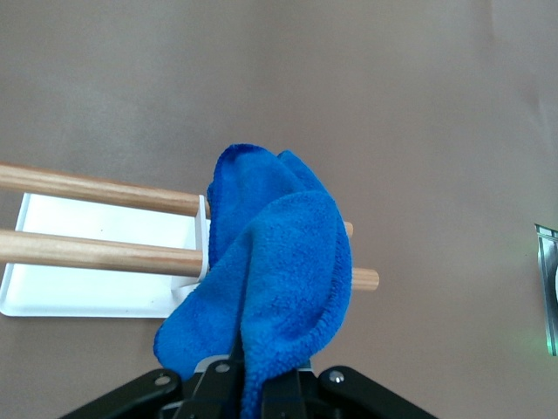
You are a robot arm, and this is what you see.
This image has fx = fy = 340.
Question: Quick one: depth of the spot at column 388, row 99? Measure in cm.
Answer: It's roughly 46.7 centimeters from the lens.

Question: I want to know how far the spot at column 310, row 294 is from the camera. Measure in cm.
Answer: Close to 12.7 centimeters.

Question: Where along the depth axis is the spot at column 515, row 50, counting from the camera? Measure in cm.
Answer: Its depth is about 63.4 centimeters.

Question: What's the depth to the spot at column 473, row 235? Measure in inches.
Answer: Roughly 18.6 inches from the viewpoint.

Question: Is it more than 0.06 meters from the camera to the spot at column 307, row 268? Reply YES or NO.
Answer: YES.

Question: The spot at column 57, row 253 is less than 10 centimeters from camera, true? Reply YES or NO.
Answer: NO.

